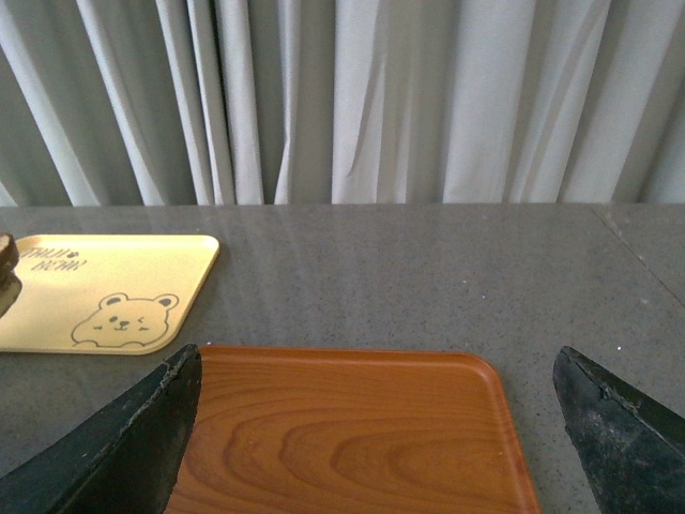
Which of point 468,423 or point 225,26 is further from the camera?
point 225,26

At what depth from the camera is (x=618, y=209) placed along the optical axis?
2.220ft

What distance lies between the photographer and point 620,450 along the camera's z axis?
0.257ft

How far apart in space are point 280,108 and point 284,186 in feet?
0.40

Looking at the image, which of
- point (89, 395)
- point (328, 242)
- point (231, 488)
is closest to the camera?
point (231, 488)

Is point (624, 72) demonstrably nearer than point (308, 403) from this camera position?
No

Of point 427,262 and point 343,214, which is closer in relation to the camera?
point 427,262

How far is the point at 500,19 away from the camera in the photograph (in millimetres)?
543

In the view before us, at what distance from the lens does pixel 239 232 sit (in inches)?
24.91

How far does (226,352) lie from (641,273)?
50.9 centimetres

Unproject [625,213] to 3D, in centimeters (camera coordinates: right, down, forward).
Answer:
(44.4, -7.6, 66.3)

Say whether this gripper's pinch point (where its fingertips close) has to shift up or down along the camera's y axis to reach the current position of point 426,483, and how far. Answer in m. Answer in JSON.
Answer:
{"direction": "down", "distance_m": 0.141}

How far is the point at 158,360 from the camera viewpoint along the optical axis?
1.387ft

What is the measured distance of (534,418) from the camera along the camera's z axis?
0.36m

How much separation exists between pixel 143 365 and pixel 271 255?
0.22 metres

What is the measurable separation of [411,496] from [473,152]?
50.4 cm

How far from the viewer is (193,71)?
1.995 feet

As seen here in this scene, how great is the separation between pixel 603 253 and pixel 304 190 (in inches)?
17.94

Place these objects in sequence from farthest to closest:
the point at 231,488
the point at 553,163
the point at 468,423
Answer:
the point at 553,163 > the point at 468,423 > the point at 231,488

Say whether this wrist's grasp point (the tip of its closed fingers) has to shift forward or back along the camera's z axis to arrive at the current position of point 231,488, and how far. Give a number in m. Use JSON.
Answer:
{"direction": "forward", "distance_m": 0.210}

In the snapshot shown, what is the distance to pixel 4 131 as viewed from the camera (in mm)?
678

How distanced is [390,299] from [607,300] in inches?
9.87

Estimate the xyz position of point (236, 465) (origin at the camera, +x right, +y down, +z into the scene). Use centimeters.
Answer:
(-8.2, 15.6, 32.6)

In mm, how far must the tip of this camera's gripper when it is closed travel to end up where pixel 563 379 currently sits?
43

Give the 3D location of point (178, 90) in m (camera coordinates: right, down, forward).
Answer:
(-0.239, -0.249, 0.616)

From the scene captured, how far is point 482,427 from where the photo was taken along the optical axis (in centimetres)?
35.0

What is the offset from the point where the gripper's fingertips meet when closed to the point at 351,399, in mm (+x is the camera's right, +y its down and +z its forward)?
(0, 99, 275)
